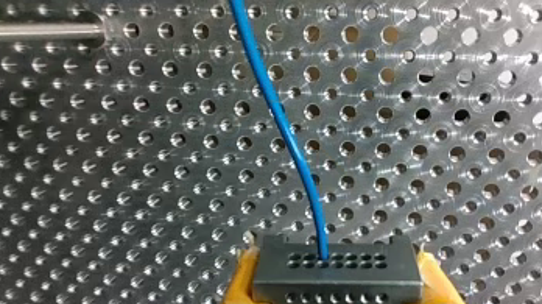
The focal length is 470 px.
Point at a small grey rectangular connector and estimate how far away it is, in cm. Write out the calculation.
Location: (362, 284)
Opposite edges: (256, 275), (419, 275)
Span in the image = 419 - 256 = 163 px
True span ≈ 4.0 cm
Depth = focal length × true span / span in the image = 470 × 4.0 / 163 = 11.5 cm
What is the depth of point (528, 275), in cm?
27.6
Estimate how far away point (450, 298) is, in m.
0.12
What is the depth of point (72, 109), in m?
0.28
